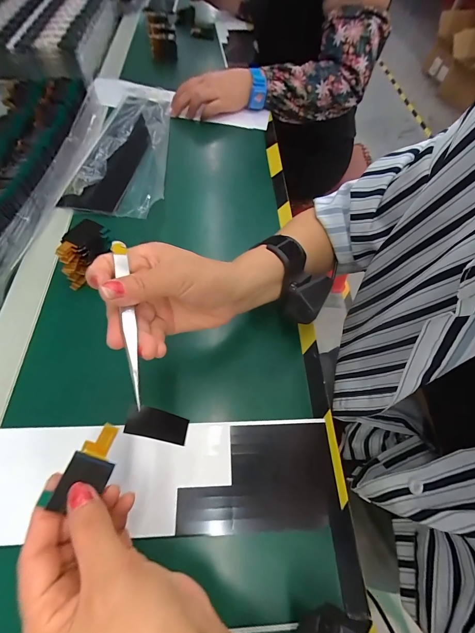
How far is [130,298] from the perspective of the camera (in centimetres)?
19.4

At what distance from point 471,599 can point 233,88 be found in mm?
703

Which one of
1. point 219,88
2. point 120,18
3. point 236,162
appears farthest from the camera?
point 120,18

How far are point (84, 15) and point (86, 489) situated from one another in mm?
960

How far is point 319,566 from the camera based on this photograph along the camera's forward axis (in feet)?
0.791

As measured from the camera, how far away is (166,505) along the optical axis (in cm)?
23.9

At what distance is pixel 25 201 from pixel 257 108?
1.405 feet

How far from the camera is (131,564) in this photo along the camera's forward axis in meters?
0.151

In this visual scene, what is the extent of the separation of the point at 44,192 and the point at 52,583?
1.387 ft

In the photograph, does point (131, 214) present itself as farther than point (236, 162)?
No

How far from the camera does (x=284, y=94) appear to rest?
0.549 metres

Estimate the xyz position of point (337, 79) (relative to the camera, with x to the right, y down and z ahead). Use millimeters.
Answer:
(185, -439, 554)

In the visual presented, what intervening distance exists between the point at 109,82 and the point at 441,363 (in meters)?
0.751

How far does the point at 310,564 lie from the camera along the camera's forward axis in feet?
0.796

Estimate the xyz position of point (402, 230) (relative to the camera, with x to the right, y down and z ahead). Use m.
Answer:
(0.140, -0.073, 0.253)

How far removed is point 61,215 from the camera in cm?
40.1

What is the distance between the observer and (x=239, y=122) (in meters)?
0.536

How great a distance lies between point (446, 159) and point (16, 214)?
0.433 m

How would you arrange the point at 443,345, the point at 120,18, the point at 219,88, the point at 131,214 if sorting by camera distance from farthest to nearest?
the point at 120,18, the point at 219,88, the point at 131,214, the point at 443,345

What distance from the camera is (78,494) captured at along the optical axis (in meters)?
0.172

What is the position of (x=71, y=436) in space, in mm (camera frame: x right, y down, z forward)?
(-147, 106, 265)

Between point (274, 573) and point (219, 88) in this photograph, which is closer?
point (274, 573)

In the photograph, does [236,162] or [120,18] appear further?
[120,18]
